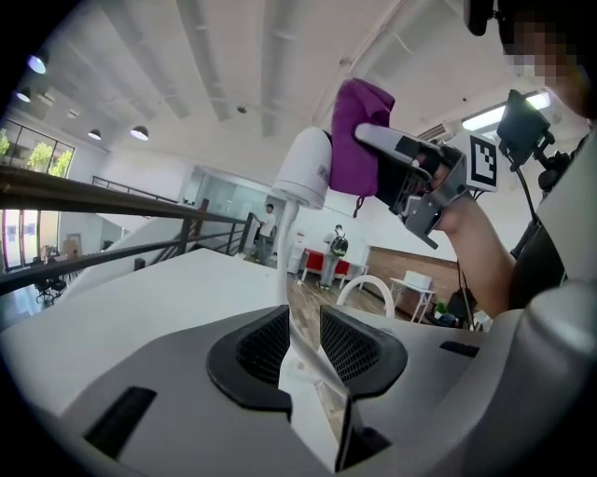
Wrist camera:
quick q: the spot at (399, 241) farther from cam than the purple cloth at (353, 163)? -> yes
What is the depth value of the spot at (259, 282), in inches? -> The spot at (259, 282) sits about 30.7 inches away.
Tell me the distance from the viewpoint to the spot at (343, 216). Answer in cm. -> Around 482.4 centimeters.
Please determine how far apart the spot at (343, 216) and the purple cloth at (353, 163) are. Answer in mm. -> My estimate is 4895 millimeters.
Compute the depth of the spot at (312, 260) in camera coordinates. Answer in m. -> Around 3.728 meters.
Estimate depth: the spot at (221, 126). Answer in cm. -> The camera is 354.4 centimeters from the spot at (221, 126).
